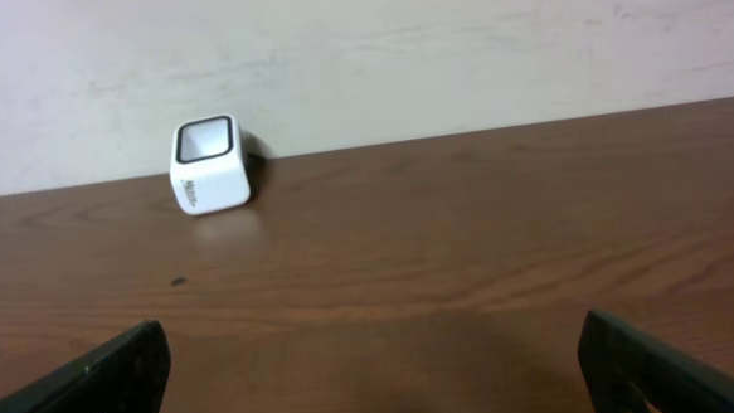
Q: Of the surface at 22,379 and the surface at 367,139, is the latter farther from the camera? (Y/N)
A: Y
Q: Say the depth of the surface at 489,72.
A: 0.554 m
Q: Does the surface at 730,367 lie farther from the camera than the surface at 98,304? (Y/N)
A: N
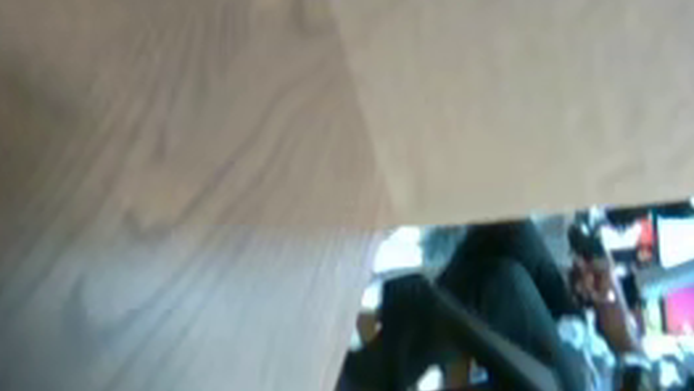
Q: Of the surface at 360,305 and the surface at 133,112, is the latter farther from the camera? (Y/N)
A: N
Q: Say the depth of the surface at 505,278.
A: 1.728 m
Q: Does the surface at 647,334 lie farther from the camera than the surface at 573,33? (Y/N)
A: Y
